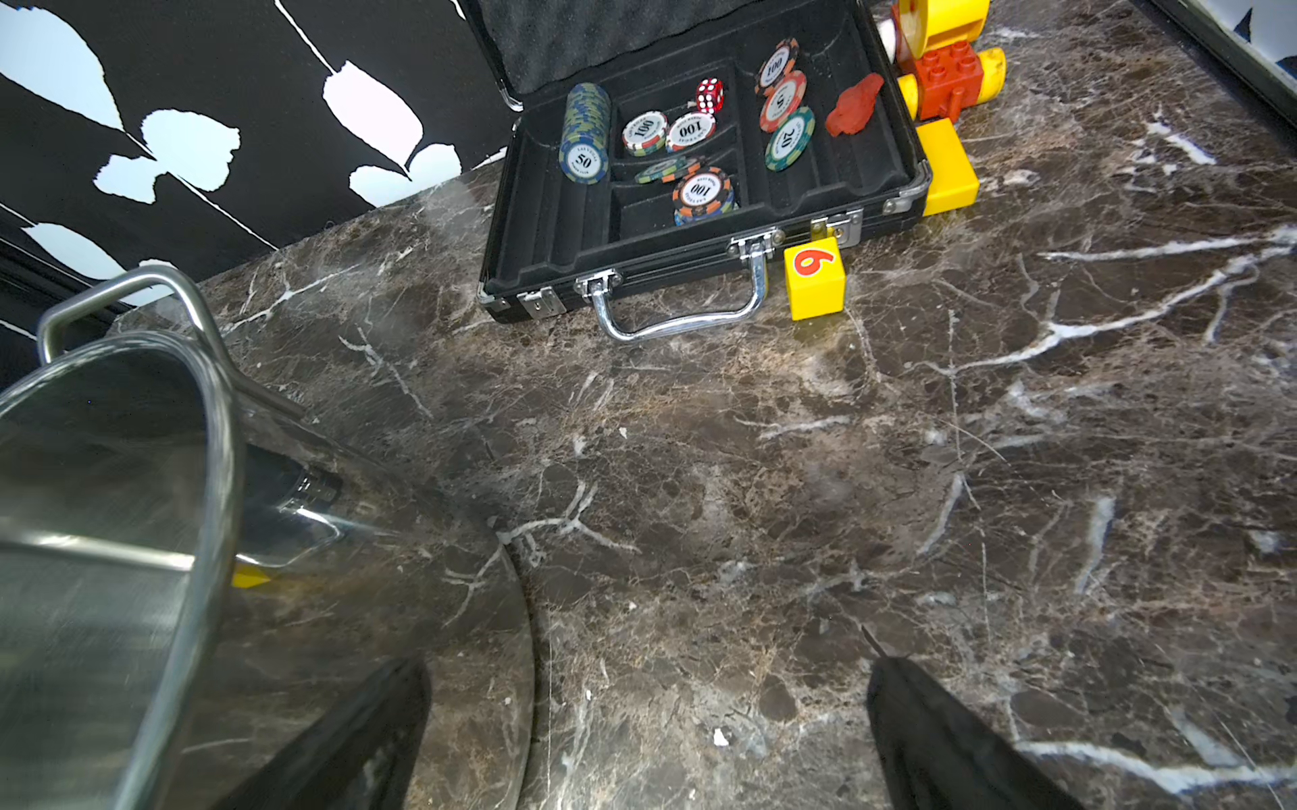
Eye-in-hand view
[request] Any idea how wide the yellow cube near column 815, row 277 is?
[reply] 3.0 cm
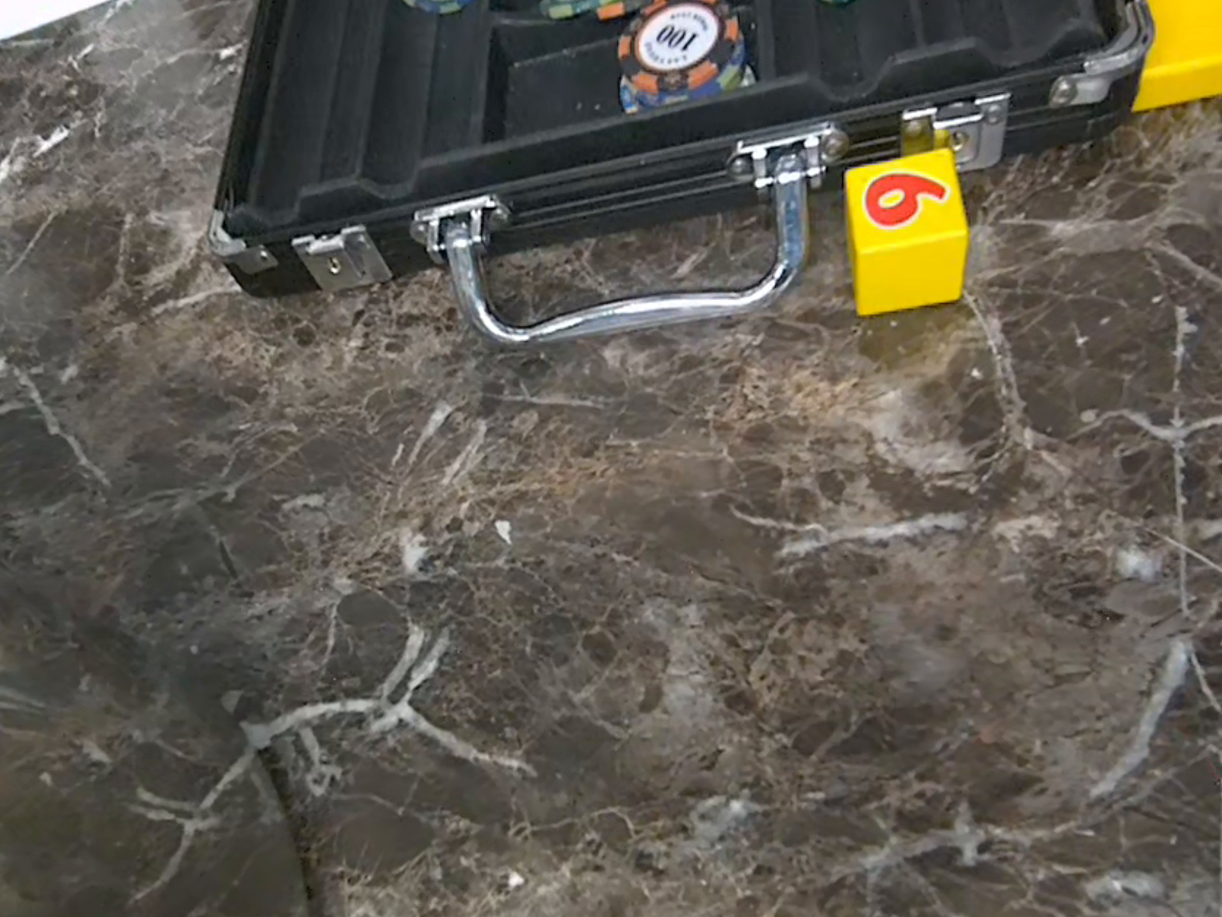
[request] Any idea how wide the yellow numbered block near column 908, row 234 is?
[reply] 2.9 cm
